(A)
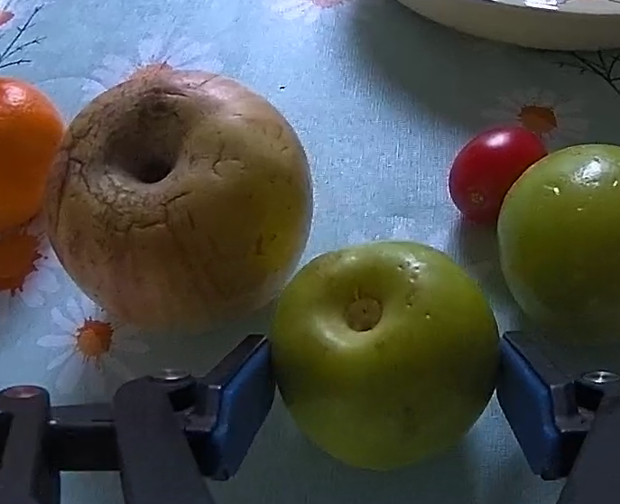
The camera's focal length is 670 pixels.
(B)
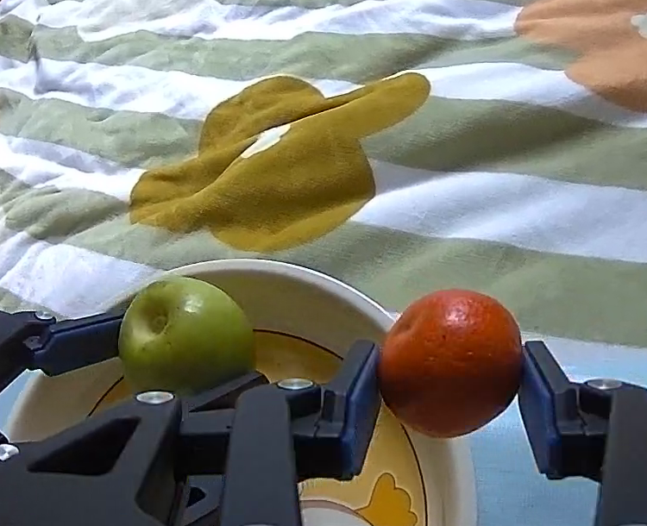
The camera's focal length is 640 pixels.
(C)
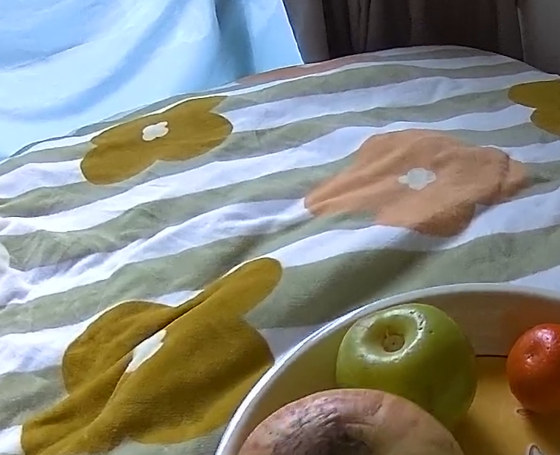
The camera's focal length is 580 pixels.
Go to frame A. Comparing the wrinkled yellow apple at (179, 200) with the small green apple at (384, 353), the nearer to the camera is the small green apple.
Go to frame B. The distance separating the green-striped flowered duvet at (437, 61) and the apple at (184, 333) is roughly 0.492 m.
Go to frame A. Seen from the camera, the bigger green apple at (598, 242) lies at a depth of 0.150 m.
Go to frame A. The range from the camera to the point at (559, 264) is 0.153 m.
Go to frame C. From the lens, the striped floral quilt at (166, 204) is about 0.805 m away.
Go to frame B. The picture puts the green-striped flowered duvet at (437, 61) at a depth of 0.622 m.
